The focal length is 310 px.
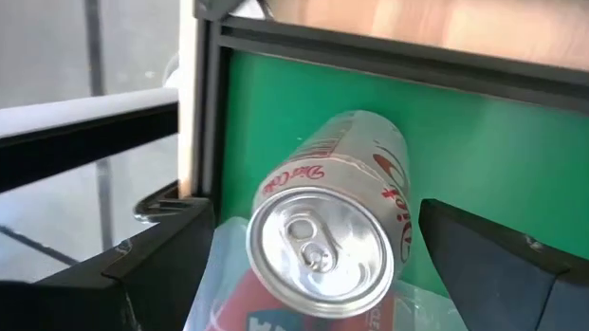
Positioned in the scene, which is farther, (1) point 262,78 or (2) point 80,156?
(2) point 80,156

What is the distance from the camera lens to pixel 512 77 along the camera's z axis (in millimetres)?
162

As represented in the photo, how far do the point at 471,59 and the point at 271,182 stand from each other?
0.13 metres

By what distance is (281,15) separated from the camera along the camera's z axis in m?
0.20

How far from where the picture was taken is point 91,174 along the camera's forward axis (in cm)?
154.5

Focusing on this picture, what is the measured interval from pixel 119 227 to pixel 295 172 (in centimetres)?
178.0

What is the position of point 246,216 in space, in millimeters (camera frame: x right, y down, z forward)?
(-41, 44, 264)

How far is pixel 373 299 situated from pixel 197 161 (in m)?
0.18

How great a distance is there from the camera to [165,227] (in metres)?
0.08

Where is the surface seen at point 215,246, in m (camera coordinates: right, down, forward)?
(-0.074, 0.076, 0.287)

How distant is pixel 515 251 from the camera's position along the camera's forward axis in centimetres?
6.7

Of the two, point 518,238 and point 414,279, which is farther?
point 414,279

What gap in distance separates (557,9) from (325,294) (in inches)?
7.24

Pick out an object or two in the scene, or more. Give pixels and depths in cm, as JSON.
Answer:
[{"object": "silver-white can", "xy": [336, 236], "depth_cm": 10.6}]

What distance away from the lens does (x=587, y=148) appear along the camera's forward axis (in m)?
0.17

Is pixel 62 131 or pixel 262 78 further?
pixel 62 131

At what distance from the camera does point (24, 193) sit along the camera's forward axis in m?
1.79

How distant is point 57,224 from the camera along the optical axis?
1.78 m
